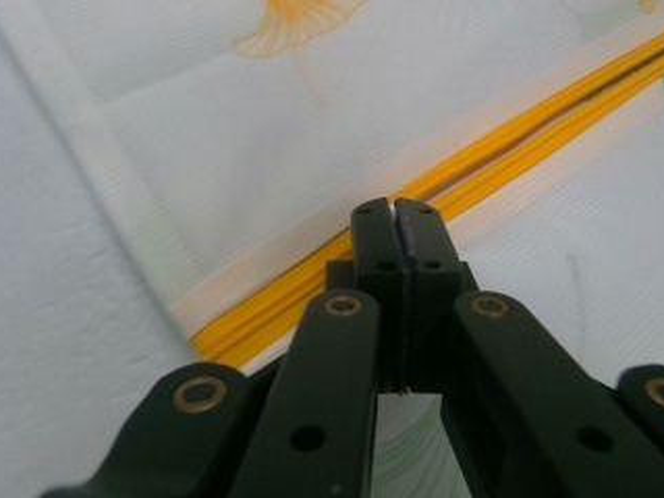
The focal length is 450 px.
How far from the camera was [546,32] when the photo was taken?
0.453ft

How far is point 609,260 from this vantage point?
126 mm

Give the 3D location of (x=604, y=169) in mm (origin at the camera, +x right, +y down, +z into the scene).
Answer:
(84, -25, 133)

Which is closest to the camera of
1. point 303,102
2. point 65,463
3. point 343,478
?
point 343,478

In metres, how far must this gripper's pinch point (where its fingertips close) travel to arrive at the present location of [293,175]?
0.03

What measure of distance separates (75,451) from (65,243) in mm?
48

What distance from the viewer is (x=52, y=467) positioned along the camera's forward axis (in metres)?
0.10

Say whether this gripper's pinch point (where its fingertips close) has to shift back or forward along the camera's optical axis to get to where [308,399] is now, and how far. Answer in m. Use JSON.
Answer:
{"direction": "back", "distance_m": 0.051}

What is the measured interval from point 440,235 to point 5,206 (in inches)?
4.11

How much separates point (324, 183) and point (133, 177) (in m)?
0.05

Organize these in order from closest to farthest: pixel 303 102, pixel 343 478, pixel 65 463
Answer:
pixel 343 478
pixel 65 463
pixel 303 102

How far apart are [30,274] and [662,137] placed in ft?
0.60

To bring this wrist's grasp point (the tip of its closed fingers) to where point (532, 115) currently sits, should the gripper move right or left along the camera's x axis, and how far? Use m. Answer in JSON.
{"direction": "right", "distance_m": 0.050}

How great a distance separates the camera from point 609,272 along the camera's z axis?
0.12 m

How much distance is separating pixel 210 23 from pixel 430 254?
0.10 metres

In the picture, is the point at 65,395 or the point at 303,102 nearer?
the point at 65,395

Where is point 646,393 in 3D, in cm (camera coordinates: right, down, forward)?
(4.1, 1.9, 5.5)

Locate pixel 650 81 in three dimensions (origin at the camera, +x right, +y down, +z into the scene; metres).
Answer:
(0.105, -0.055, 0.140)

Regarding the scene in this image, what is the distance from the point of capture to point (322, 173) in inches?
4.95

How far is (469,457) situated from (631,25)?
151 millimetres

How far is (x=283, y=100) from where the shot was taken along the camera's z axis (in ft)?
0.42

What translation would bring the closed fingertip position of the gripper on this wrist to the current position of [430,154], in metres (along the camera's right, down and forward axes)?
(0.017, -0.023, 0.024)

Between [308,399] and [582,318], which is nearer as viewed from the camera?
[308,399]

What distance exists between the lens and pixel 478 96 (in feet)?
0.44

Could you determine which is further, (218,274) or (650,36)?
(650,36)

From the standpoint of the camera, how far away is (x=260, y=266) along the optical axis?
10.7 centimetres

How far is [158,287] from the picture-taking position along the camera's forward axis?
0.11 m
